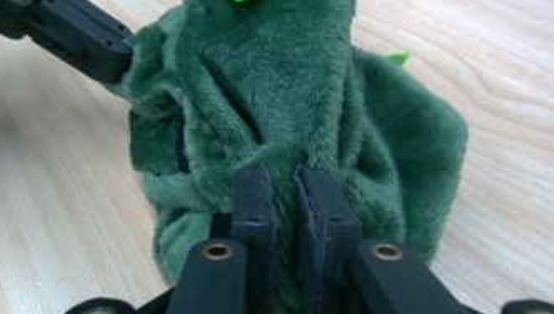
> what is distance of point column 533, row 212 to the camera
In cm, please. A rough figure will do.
15 cm.
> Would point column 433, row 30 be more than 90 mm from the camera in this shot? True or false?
True
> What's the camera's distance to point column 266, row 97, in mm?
It's about 101 mm away.
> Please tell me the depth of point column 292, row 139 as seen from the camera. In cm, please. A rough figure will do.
About 10 cm from the camera.
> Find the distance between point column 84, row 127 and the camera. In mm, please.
214 mm, roughly.
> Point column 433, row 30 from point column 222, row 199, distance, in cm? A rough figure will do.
Straight line: 18 cm.
